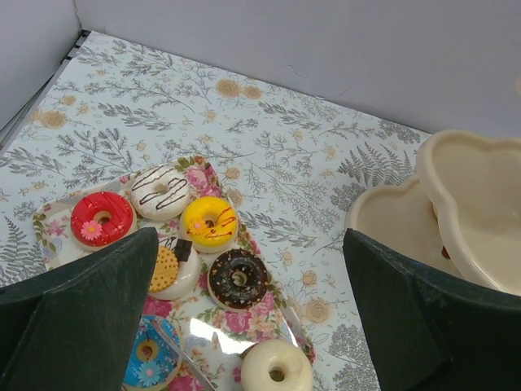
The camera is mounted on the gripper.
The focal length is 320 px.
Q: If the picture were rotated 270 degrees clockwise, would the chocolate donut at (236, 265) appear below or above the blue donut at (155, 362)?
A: above
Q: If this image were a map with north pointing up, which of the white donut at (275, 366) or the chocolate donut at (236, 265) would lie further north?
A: the chocolate donut
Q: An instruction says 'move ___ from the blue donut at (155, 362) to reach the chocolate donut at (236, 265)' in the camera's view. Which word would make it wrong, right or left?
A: left
